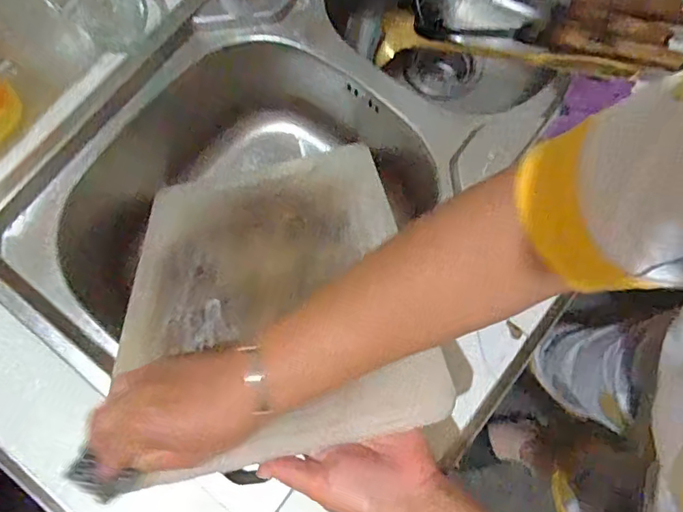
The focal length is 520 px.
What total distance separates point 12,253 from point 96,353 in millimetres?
134

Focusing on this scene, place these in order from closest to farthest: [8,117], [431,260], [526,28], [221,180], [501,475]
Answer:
1. [431,260]
2. [8,117]
3. [526,28]
4. [221,180]
5. [501,475]

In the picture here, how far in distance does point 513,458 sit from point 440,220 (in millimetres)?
928

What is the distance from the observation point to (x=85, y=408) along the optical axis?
45.9cm

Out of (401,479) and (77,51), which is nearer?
(401,479)

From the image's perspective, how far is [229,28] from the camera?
21.69 inches

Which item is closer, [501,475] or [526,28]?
[526,28]

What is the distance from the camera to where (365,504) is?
0.34 m

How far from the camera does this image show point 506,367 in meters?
0.46

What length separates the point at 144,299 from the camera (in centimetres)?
51.8

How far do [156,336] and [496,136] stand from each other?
1.244ft

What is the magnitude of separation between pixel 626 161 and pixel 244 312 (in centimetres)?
33.7

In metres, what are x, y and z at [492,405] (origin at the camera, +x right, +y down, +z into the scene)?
(0.134, 0.133, 0.462)

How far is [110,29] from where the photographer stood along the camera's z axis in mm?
531

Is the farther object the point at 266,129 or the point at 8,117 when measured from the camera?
the point at 266,129

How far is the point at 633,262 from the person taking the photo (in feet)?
0.83

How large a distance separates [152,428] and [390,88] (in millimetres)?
393

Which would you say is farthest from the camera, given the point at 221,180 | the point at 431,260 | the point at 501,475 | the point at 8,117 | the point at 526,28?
the point at 501,475

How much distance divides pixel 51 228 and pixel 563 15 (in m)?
0.57

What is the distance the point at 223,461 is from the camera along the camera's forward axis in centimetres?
36.2

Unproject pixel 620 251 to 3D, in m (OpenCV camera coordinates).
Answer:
(0.137, -0.002, 0.254)

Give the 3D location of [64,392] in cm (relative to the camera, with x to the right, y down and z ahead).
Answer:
(-24.6, 12.2, 46.1)

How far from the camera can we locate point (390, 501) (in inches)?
13.32
